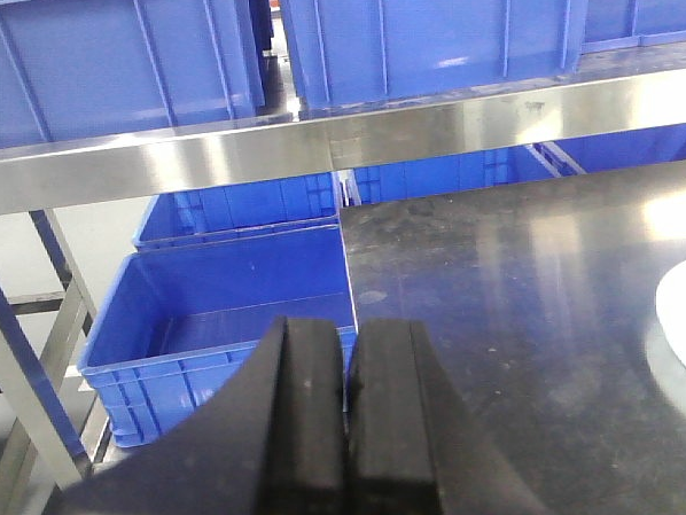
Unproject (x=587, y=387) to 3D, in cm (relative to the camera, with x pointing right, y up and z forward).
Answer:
(15.6, -8.3, 37.2)

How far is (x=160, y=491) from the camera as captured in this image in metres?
0.062

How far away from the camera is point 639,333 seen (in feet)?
1.339

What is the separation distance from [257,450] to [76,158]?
57.0 cm

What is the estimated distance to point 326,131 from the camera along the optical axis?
0.568 meters

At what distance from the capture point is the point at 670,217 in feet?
1.729

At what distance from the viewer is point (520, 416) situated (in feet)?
1.177

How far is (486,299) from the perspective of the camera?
0.454 m

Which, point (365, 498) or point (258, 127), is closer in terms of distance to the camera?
point (365, 498)

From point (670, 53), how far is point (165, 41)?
559 mm

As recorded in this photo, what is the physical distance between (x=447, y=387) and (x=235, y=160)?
1.692 ft

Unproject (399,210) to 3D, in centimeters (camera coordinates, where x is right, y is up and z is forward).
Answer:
(6.0, 5.0, 59.5)

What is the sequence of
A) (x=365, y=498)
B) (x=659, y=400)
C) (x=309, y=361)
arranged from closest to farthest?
(x=365, y=498) < (x=309, y=361) < (x=659, y=400)

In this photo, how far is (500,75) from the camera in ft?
2.034

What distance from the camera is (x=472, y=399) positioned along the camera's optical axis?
0.372 metres

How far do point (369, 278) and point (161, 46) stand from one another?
12.44 inches

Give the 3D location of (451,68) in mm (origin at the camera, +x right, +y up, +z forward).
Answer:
(117, 205, 611)

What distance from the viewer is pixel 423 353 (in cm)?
10.3

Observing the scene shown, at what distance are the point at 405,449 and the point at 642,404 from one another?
1.097 ft

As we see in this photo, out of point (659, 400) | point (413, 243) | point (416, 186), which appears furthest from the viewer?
point (416, 186)

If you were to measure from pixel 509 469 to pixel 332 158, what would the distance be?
1.721 feet

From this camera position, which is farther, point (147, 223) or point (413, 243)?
point (147, 223)

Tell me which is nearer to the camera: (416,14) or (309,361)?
(309,361)
